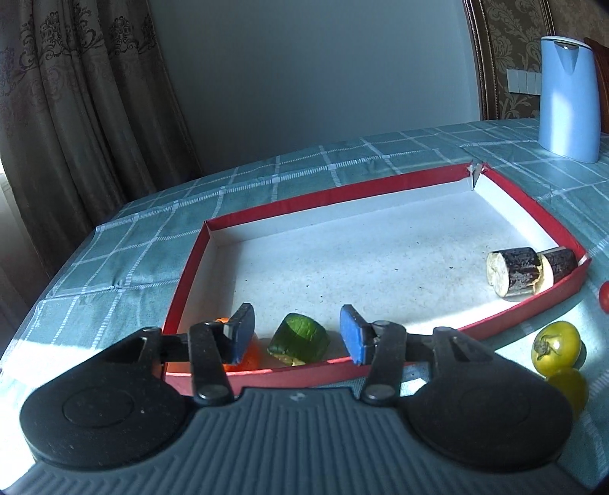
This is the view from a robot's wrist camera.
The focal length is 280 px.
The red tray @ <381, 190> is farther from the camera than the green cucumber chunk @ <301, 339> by 137 millimeters.
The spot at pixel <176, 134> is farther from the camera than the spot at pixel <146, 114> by 191 millimeters.
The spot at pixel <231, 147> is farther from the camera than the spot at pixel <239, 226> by 900 millimeters.
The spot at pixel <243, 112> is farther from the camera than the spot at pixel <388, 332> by 1015 millimeters.
